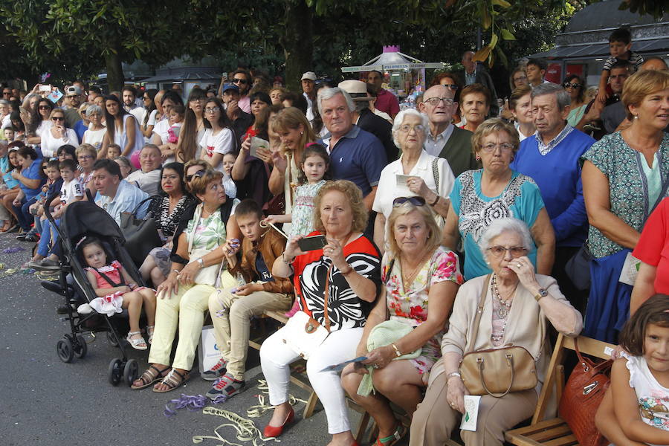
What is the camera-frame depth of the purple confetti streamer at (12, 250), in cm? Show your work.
Opposite edges: (2, 252), (24, 249)
Physical span across the view ≈ 30.5 cm
Span in the image = √((24 − 2)² + (252 − 249)²) = 22 px
Focal length ≈ 680 px
Depth = focal length × physical span ÷ span in the image = 680 × 30.5 ÷ 22 = 942.7 cm
